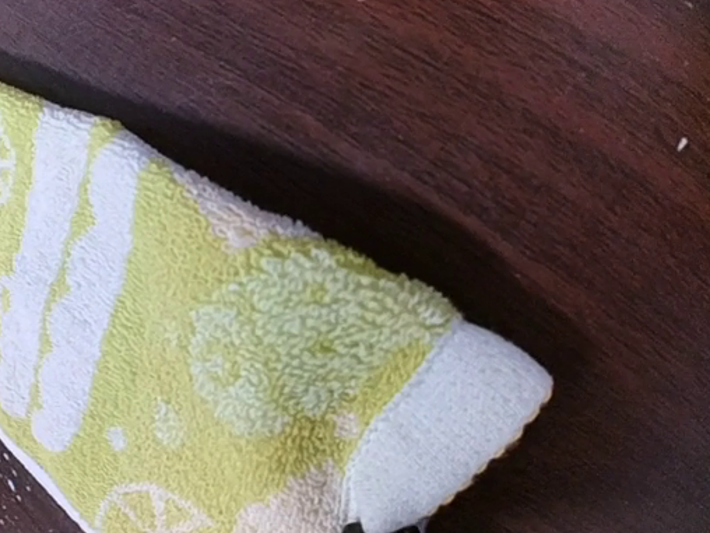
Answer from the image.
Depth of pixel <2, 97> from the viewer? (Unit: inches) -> about 4.4 in
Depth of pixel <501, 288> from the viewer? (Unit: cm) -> about 8.2 cm
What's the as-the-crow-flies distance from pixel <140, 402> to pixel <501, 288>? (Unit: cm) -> about 8.6 cm
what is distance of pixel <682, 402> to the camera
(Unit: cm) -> about 7.3 cm
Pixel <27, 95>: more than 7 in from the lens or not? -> no
